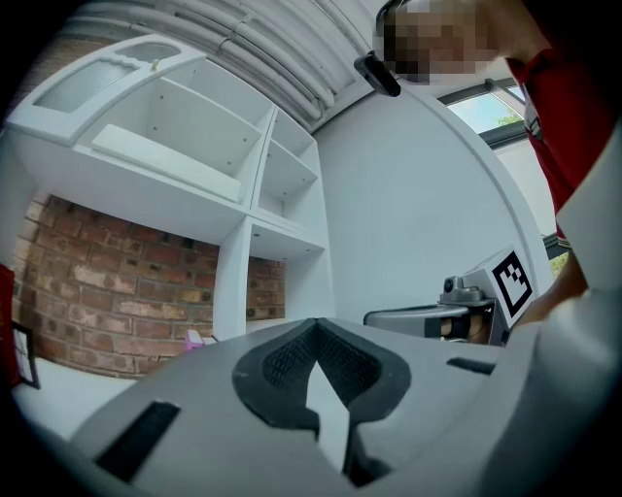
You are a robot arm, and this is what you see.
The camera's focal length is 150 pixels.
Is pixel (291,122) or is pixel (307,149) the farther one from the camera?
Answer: Out of pixel (291,122) and pixel (307,149), the one further from the camera is pixel (307,149).
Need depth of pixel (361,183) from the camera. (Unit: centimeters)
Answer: Looking through the camera, pixel (361,183) is about 86.6 centimetres away.
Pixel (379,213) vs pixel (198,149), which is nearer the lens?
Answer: Measured from the camera, the closer of pixel (379,213) and pixel (198,149) is pixel (198,149).
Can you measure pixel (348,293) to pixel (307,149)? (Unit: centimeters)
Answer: The distance separating pixel (348,293) and pixel (307,149) is roughly 84.3 centimetres.
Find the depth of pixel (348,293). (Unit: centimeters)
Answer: Judging by eye, pixel (348,293) is 76.5 centimetres from the camera.
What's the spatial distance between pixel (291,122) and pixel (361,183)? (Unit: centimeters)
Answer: The 3D distance between pixel (291,122) and pixel (361,183) comes to 54.1 centimetres.
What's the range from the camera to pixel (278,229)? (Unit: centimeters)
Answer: In this image, the depth of pixel (278,229) is roughly 35.8 centimetres.
